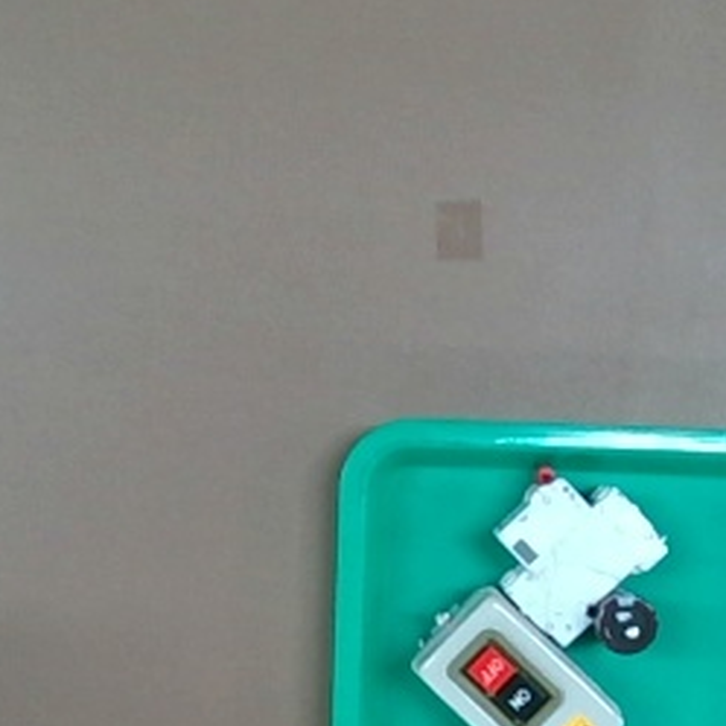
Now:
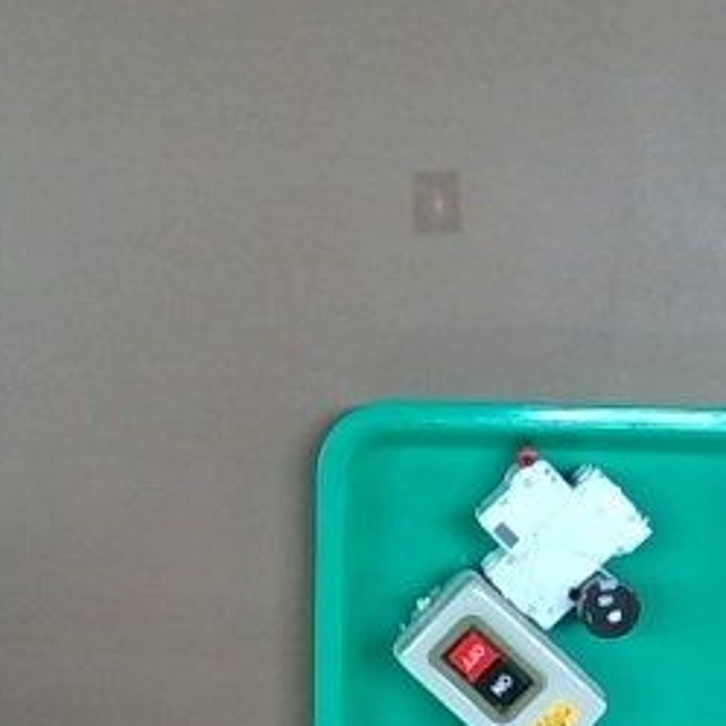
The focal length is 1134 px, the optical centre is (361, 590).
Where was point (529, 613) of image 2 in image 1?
[547, 629]
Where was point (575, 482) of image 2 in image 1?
[594, 501]
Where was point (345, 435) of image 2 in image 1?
[367, 453]
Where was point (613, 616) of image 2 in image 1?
[631, 632]
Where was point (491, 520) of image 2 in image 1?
[510, 537]
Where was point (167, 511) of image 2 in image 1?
[192, 526]
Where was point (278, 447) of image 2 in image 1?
[302, 465]
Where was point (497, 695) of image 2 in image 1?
[515, 709]
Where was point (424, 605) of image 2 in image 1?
[443, 620]
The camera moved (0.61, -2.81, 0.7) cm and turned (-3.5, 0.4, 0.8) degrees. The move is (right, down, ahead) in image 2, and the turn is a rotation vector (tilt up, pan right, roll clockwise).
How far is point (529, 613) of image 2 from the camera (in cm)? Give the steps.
Same point in image 1: (547, 629)
Lens distortion: small
Without the rotation = (547, 629) rotated by (3.5, -0.4, -0.8) degrees = (539, 557)
Shift in y = 557 − 613 = -56 px
Pixels from centre = 557 − 590 = -33 px
Depth = (focal length × move down − pixels from centre × move ahead) / shift = (1134 × (-2.81) − (-33) × 0.7) / (-56) = (-3186.54 − (-23.1)) / (-56) = -3163.44 / (-56) = 56.5 cm
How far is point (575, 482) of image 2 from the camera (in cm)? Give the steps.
Same point in image 1: (594, 501)
Lens distortion: small
Without the rotation = (594, 501) rotated by (3.5, -0.4, -0.8) degrees = (586, 428)
Shift in y = 428 − 482 = -54 px
Pixels from centre = 428 − 590 = -162 px
Depth = (focal length × move down − pixels from centre × move ahead) / shift = (1134 × (-2.81) − (-162) × 0.7) / (-54) = (-3186.54 − (-113.4)) / (-54) = -3073.14 / (-54) = 56.9 cm
